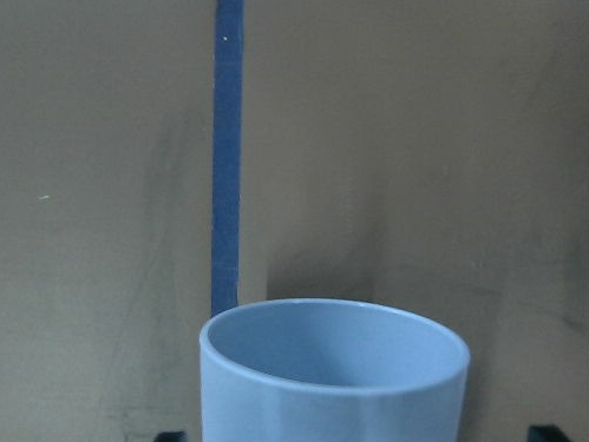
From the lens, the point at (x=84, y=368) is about 0.205 m away.
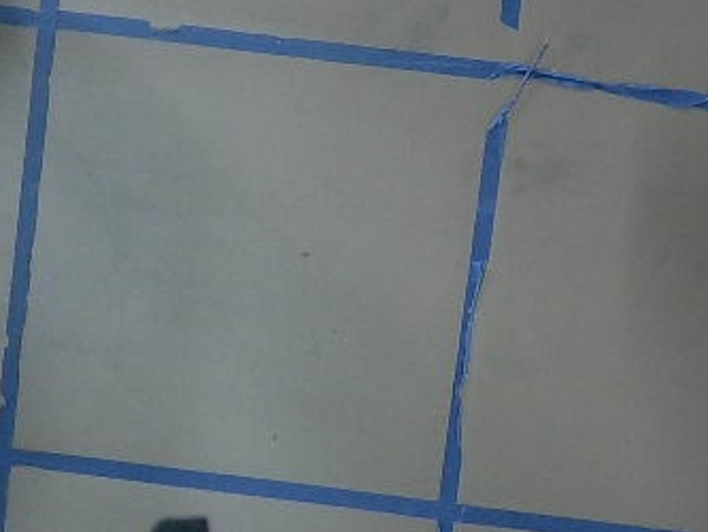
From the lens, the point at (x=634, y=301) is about 0.519 m away.
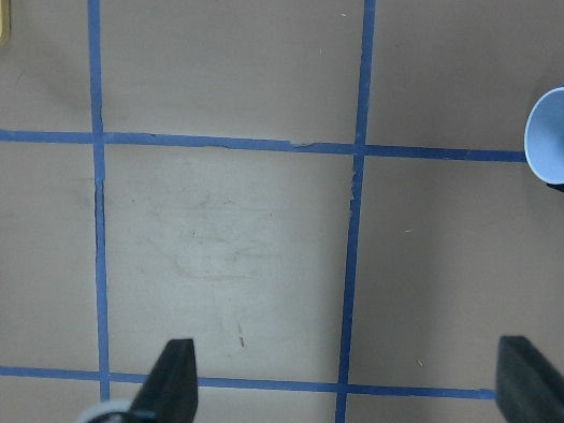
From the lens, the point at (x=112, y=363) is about 0.506 m away.
